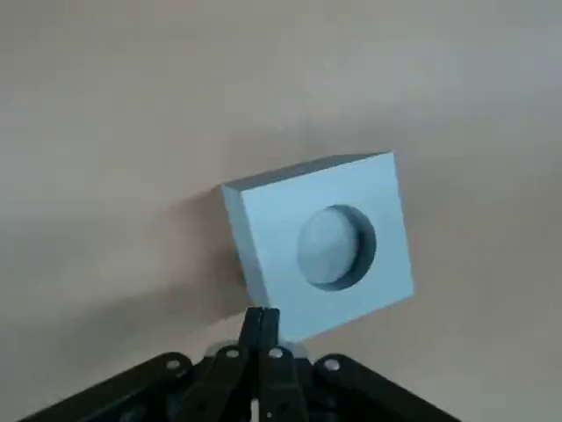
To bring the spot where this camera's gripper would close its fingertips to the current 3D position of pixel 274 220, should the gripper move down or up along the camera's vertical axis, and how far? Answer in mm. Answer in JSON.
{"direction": "up", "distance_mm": 48}

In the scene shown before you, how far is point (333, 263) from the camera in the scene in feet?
0.670

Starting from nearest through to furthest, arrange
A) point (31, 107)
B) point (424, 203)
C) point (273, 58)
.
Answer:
point (31, 107)
point (273, 58)
point (424, 203)

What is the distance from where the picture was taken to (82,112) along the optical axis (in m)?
0.210

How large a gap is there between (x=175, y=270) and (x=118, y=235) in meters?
0.044

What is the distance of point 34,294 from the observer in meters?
0.219

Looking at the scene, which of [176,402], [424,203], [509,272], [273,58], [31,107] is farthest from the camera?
[509,272]

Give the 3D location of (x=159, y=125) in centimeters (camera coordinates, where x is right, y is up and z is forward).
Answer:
(-8.1, 6.0, 22.3)

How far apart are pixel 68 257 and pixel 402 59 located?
280mm

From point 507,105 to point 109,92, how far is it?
1.046 feet

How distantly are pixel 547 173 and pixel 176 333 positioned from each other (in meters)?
0.361

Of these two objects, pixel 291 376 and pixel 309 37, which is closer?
pixel 291 376

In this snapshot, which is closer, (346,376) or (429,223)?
(346,376)

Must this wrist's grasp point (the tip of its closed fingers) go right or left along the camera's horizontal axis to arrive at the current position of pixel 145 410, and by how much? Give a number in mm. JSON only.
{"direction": "left", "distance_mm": 33}

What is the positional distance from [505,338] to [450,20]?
0.302 metres

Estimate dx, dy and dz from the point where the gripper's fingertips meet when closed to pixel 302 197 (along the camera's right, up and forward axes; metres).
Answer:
(0.019, 0.060, 0.023)

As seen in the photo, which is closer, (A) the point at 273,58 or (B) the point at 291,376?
(B) the point at 291,376

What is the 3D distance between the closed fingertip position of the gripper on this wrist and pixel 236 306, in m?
0.106

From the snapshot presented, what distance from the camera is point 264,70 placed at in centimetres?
23.6

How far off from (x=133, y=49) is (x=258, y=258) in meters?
0.155

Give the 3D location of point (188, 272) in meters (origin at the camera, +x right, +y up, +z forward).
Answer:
(-0.067, -0.040, 0.244)

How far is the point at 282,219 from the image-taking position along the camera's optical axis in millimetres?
178

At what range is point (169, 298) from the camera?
243 millimetres

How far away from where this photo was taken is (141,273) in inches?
9.26

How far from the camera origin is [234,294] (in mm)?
255

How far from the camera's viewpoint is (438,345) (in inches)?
12.51

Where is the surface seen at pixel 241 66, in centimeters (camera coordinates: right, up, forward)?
(-2.8, 10.2, 23.2)
